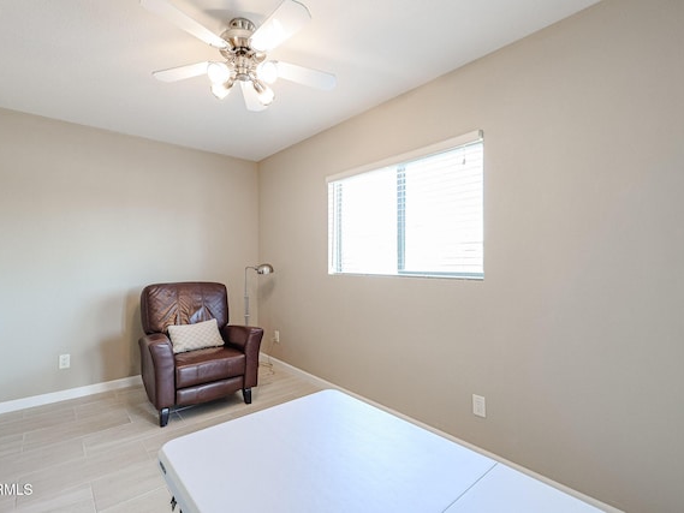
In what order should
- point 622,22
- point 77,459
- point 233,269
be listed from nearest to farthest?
point 622,22 → point 77,459 → point 233,269

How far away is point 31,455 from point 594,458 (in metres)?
3.21

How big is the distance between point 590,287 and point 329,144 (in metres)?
2.35

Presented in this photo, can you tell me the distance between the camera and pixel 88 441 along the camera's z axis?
2275 millimetres

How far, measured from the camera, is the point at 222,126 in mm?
3143

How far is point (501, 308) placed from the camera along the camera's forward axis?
2037mm

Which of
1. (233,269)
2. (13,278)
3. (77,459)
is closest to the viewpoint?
(77,459)

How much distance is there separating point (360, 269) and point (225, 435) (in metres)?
2.02

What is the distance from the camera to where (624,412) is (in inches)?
63.8

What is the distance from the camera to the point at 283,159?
3866 mm

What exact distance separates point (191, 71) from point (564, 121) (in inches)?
77.4

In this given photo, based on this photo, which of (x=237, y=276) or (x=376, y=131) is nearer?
(x=376, y=131)

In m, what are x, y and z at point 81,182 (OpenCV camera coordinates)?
(-2.39, -0.68, 3.07)

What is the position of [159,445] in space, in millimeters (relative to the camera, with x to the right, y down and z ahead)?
(-1221, 1259, 2250)

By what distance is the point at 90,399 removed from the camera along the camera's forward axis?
117 inches

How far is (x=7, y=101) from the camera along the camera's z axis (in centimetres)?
260

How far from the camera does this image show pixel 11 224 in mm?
2751

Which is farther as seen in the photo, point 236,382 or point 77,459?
point 236,382

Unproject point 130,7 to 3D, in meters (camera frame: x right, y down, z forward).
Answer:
(-1.04, -1.22, 1.65)

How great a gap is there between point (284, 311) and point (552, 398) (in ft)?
8.67

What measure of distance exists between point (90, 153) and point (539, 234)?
12.2 feet

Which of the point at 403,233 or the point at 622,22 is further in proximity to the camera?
the point at 403,233

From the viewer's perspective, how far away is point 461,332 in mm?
2229
